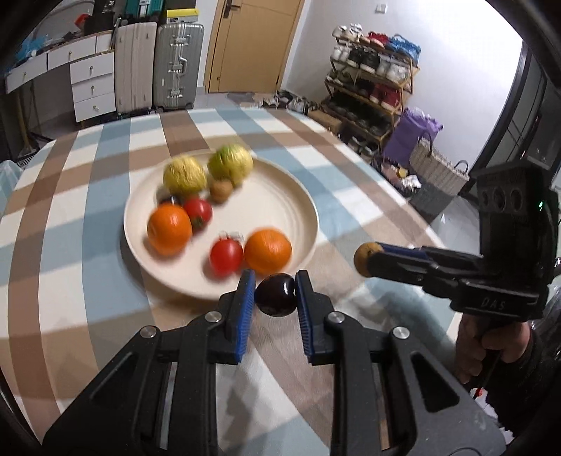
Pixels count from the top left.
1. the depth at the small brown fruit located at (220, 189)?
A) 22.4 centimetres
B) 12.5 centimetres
A)
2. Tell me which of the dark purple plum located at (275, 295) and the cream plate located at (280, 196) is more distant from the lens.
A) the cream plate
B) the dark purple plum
A)
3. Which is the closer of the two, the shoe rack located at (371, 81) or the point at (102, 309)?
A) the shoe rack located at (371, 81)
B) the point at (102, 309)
B)
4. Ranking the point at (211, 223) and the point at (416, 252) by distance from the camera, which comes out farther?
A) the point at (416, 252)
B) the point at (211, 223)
B)
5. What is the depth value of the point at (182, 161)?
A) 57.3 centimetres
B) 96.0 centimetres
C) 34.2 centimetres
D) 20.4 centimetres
D)
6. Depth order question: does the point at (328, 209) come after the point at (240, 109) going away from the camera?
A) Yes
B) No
B)
